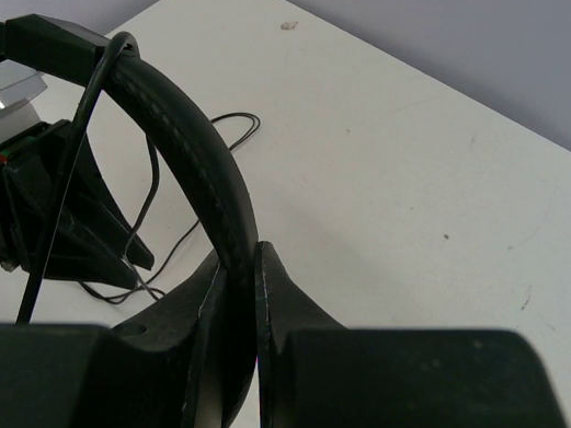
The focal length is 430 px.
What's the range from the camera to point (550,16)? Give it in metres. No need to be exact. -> It's about 0.50 metres away.
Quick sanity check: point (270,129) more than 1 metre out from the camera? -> No
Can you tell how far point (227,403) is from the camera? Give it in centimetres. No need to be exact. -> 11 centimetres from the camera.
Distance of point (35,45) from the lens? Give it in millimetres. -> Around 99 millimetres.
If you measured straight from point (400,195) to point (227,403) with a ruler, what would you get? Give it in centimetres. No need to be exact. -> Roughly 50 centimetres.
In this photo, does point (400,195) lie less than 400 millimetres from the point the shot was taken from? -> No
